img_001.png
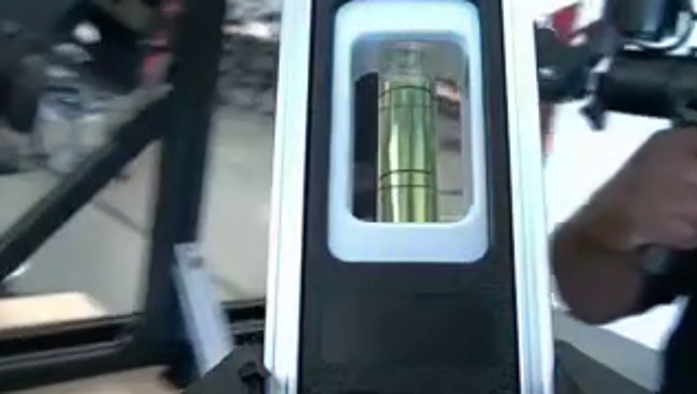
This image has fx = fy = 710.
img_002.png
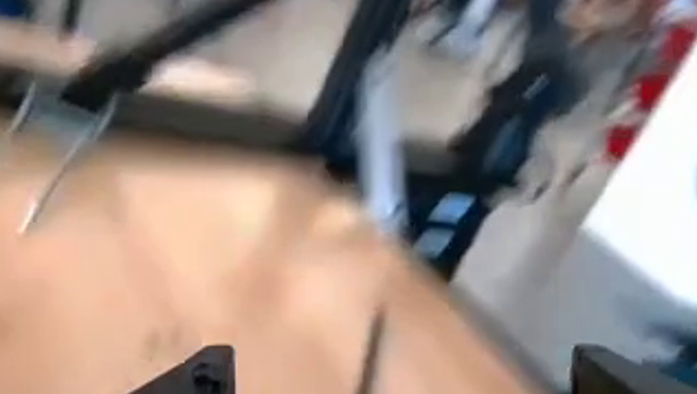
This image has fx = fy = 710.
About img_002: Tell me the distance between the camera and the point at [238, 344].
~14.5 inches
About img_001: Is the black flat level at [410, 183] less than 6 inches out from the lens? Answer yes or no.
yes
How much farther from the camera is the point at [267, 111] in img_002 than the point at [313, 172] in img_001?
21.6 inches
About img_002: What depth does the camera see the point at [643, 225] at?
~123.3 inches
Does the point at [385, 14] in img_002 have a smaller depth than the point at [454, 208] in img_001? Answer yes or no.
no
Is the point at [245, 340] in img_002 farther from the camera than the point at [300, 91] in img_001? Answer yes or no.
yes
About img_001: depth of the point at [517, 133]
~4.2 inches
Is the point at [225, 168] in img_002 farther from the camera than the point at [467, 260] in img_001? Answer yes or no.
yes
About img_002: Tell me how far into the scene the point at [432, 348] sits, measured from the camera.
~17.5 inches
